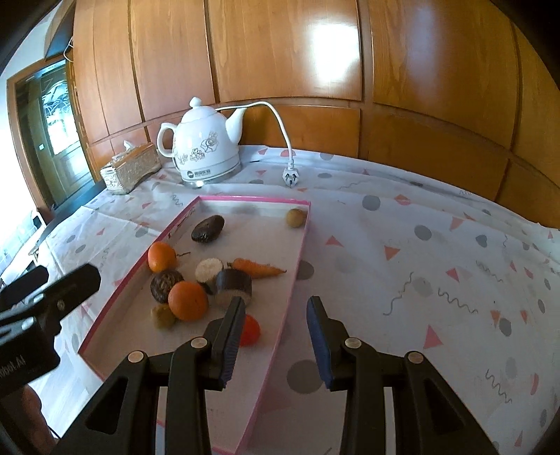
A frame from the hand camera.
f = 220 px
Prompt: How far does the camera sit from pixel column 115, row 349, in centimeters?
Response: Roughly 16 centimeters from the viewpoint.

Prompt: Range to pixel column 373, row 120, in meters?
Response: Its depth is about 0.37 meters.

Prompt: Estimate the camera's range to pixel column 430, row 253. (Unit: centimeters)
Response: Roughly 25 centimeters from the viewpoint.

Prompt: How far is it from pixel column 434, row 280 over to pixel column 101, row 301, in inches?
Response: 17 inches or so.

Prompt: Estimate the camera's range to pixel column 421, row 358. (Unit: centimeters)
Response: I'd say 6 centimeters.

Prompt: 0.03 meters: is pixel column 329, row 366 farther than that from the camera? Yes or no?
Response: Yes.

